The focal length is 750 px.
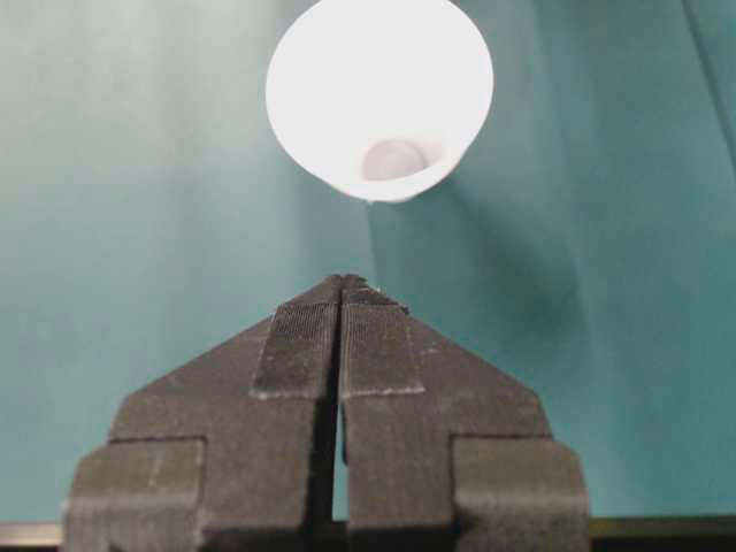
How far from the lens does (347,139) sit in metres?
0.327

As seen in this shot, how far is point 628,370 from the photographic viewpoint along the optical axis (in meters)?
0.295

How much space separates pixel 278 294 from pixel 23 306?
11.9 cm

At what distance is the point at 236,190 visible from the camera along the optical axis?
33.8 cm

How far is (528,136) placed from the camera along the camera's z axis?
12.79 inches

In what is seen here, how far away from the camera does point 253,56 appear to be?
0.353 meters

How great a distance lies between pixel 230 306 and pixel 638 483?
0.591 ft

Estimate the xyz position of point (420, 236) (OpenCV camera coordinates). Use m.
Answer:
(0.024, -0.022, 0.320)

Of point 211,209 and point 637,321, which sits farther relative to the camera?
point 211,209

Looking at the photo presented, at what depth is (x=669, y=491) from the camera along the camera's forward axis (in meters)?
0.282

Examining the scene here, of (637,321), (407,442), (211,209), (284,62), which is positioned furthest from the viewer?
(211,209)

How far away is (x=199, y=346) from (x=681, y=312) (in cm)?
19.9

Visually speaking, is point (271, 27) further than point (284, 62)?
Yes

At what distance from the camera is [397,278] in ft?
1.041

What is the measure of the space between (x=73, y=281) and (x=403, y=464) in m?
0.289

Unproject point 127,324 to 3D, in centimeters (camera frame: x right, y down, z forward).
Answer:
(-10.4, 1.7, 33.0)

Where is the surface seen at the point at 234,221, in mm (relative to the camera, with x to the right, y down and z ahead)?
(-58, -29, 334)

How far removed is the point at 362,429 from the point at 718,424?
24.2cm

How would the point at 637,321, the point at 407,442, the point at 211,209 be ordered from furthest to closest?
1. the point at 211,209
2. the point at 637,321
3. the point at 407,442

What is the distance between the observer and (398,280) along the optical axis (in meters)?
0.317

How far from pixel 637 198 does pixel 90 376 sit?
24.6cm

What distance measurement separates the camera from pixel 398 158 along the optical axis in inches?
12.98

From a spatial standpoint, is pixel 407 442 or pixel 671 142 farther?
pixel 671 142
